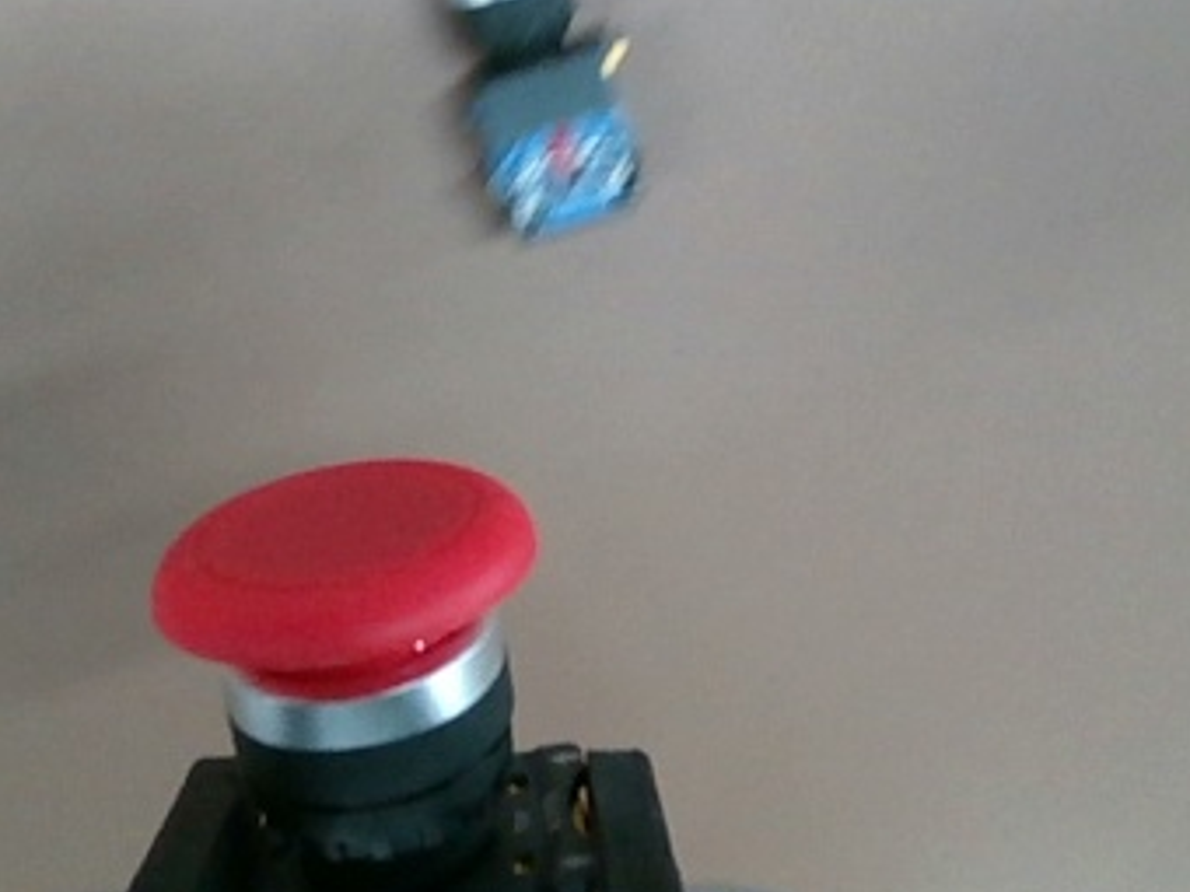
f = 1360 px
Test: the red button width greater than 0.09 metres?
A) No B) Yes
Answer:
A) No
